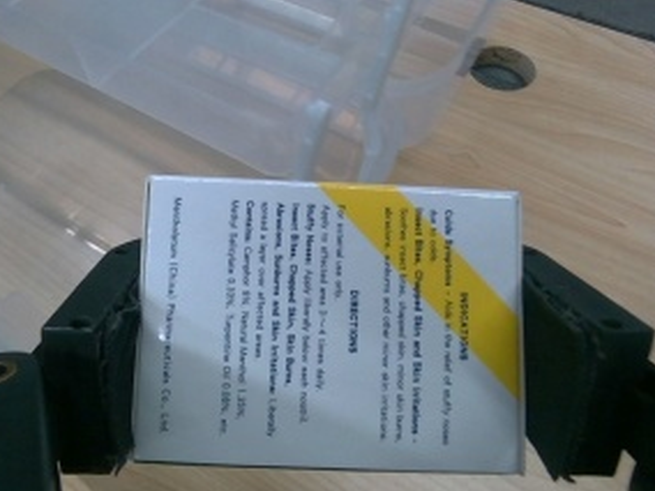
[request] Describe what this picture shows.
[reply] A white medicine box with a yellow stripe and printed directions is held between two black gripper fingers, with a clear plastic container on a wood-grain surface behind it.
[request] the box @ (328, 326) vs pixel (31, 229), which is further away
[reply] pixel (31, 229)
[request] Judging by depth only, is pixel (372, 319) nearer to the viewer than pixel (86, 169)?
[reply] yes
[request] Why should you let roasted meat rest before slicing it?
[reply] Resting helps the meat keep more of its juices when it is cut.
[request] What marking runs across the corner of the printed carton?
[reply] A diagonal yellow stripe crosses one corner of it.
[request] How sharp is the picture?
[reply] Slightly blurry and low resolution.
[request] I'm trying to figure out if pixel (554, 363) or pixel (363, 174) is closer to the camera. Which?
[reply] pixel (554, 363)
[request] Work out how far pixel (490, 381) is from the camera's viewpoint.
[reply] 7.8 centimeters
